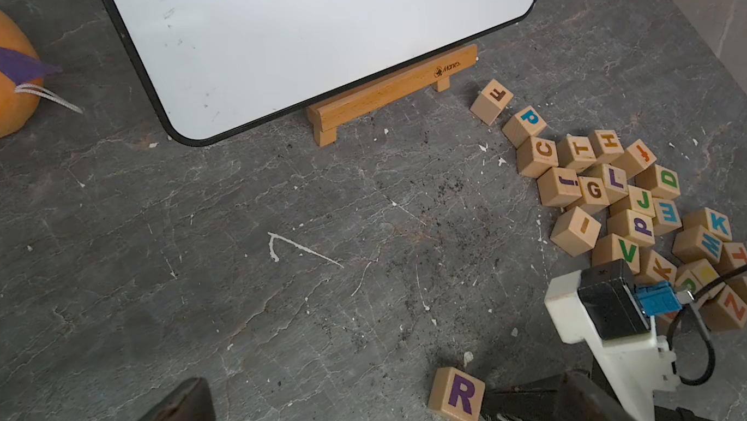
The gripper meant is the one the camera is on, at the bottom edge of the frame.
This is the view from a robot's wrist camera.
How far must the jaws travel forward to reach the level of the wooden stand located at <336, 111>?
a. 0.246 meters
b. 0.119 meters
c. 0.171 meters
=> a.
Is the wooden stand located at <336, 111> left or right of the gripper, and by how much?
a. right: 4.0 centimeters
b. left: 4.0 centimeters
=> b.
